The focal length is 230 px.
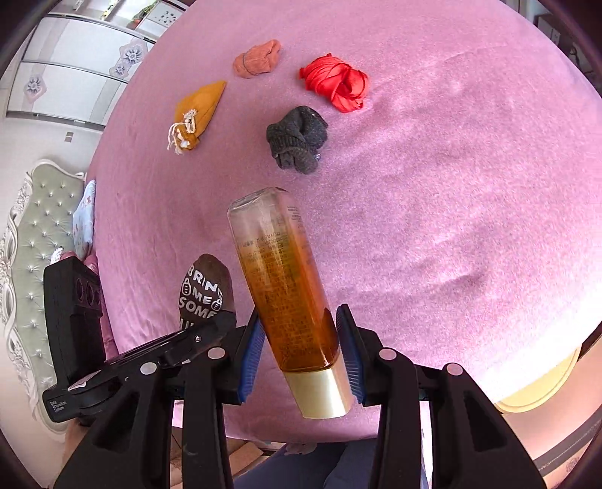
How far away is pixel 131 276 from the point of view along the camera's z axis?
550 mm

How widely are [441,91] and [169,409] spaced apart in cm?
30.8

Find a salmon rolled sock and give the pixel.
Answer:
[257,62]

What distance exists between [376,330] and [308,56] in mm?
351

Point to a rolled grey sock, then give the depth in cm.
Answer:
(297,139), 20.0 cm

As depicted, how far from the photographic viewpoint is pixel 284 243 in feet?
0.342

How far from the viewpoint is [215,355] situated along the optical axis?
0.253 feet

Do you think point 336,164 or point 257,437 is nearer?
point 336,164

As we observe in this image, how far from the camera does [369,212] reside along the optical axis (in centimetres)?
20.6

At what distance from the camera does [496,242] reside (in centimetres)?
14.1

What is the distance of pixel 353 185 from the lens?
8.46 inches

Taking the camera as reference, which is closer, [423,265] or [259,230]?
[259,230]

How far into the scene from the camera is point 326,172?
230mm

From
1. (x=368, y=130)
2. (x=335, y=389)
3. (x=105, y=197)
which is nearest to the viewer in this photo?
(x=335, y=389)

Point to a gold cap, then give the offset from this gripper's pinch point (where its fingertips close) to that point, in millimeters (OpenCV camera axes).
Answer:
(321,392), offset (10, 37, -23)

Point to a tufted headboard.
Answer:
[34,241]

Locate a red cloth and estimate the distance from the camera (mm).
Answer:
[335, 85], 187 mm

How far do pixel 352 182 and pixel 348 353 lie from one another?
0.169 meters

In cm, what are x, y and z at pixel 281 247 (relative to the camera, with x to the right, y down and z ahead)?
(-0.8, -0.2, 10.4)

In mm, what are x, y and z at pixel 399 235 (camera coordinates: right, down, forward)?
(88, -15, 190)

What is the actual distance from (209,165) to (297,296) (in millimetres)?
314

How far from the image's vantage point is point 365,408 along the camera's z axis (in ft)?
0.642
